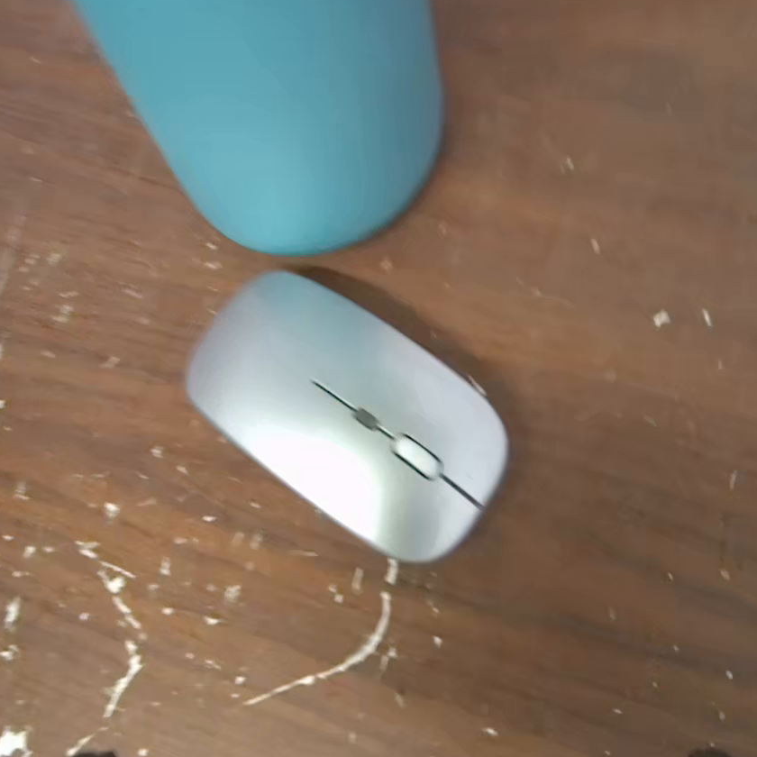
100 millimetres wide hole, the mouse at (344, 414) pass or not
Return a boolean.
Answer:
true
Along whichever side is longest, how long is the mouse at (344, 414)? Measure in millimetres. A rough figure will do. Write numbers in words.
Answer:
one hundred six millimetres
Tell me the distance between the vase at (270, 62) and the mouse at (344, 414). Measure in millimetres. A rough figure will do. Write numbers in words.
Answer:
eighty-eight millimetres
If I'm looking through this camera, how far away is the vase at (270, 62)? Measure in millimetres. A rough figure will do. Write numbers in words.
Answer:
one hundred fifty-two millimetres
